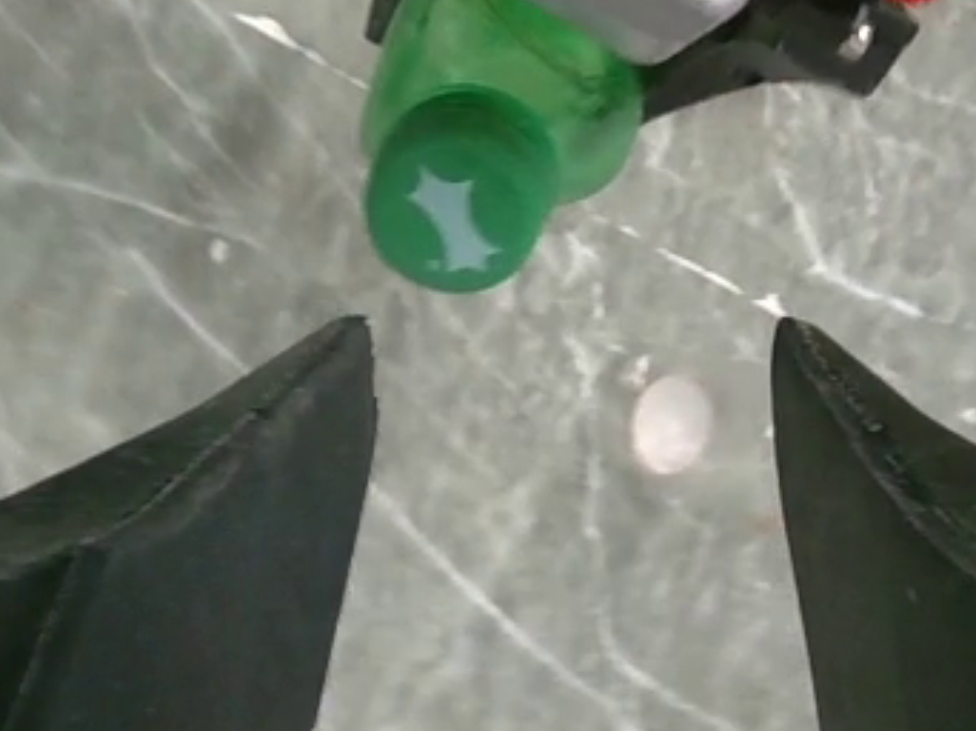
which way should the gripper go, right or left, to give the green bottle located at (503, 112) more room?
Right.
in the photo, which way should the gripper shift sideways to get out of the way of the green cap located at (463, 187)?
Right.
